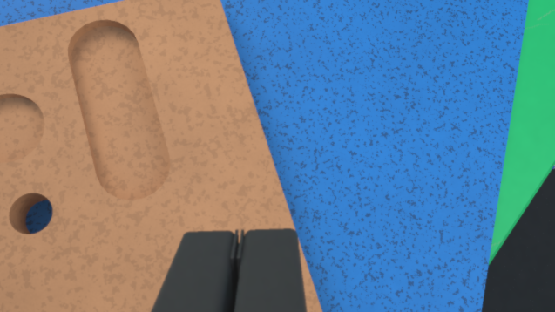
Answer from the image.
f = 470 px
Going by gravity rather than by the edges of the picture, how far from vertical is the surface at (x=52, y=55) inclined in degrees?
90 deg

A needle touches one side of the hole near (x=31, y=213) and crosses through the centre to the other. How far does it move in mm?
17 mm

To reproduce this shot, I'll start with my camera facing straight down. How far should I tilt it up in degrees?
16 deg

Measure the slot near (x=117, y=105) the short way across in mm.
31 mm

